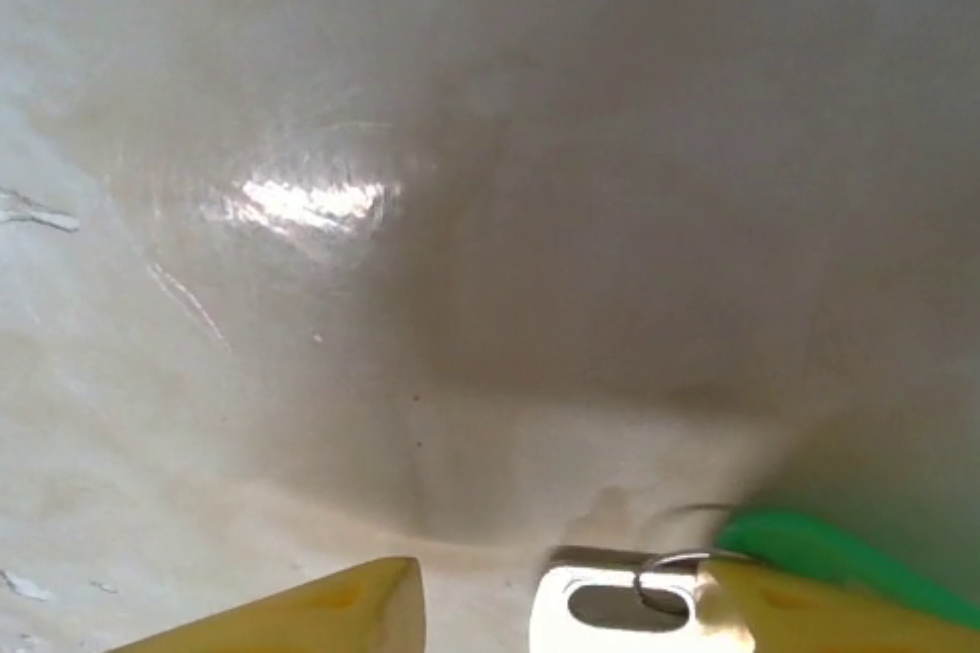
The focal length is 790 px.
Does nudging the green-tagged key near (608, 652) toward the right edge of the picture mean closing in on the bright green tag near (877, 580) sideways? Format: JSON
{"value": "yes"}
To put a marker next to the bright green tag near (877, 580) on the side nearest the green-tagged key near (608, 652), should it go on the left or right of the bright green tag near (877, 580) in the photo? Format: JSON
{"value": "left"}
